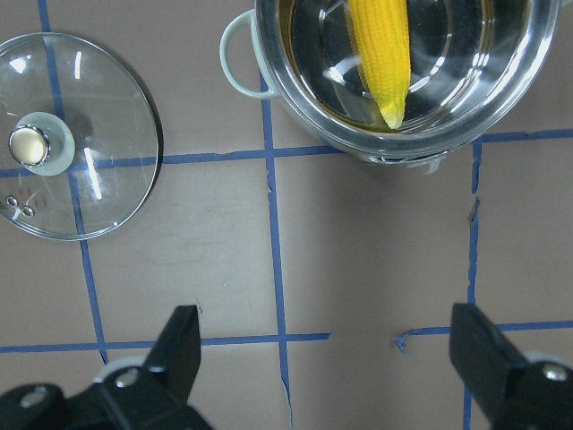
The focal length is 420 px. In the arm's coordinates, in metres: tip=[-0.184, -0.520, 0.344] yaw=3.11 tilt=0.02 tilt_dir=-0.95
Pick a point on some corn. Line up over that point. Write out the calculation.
Corn: pixel (379, 21)
Where the gripper would land: (313, 189)
Error right in the image ~ 0.059 m
Error up in the image ~ 0.163 m
Image right, in the arm's axes = (cos(yaw), sin(yaw)) = (cos(3.11), sin(3.11)) = (-1.000, 0.032)
Image up, in the arm's axes = (-sin(yaw), cos(yaw)) = (-0.032, -1.000)
Move = error right * image right + error up * image up = 0.059 * (-1.000, 0.032) + 0.163 * (-0.032, -1.000) = (-0.064, -0.161) m
New position = tip + move = (-0.184, -0.520) + (-0.064, -0.161) = (-0.248, -0.681) m
Distance to move = sqrt((-0.064)**2 + (-0.161)**2) = 0.173 m
Lined up before the move (within 0.02 m)? 0.173 >= 0.02, so no
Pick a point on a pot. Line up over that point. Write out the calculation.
Pot: pixel (478, 51)
Where the gripper would land: (313, 189)
Error right in the image ~ 0.158 m
Error up in the image ~ 0.141 m
Image right, in the arm's axes = (cos(yaw), sin(yaw)) = (cos(3.11), sin(3.11)) = (-1.000, 0.032)
Image up, in the arm's axes = (-sin(yaw), cos(yaw)) = (-0.032, -1.000)
Move = error right * image right + error up * image up = 0.158 * (-1.000, 0.032) + 0.141 * (-0.032, -1.000) = (-0.163, -0.136) m
New position = tip + move = (-0.184, -0.520) + (-0.163, -0.136) = (-0.347, -0.656) m
Distance to move = sqrt((-0.163)**2 + (-0.136)**2) = 0.212 m
Lined up before the move (within 0.02 m)? 0.212 >= 0.02, so no
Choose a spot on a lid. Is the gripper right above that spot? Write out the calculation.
Lid: pixel (81, 147)
Where the gripper would land: (313, 189)
Error right in the image ~ -0.275 m
Error up in the image ~ 0.056 m
Image right, in the arm's axes = (cos(yaw), sin(yaw)) = (cos(3.11), sin(3.11)) = (-1.000, 0.032)
Image up, in the arm's axes = (-sin(yaw), cos(yaw)) = (-0.032, -1.000)
Move = error right * image right + error up * image up = -0.275 * (-1.000, 0.032) + 0.056 * (-0.032, -1.000) = (0.273, -0.065) m
New position = tip + move = (-0.184, -0.520) + (0.273, -0.065) = (0.089, -0.585) m
Distance to move = sqrt(0.273**2 + (-0.065)**2) = 0.281 m
Lined up (within 0.02 m)? 0.281 >= 0.02, so no
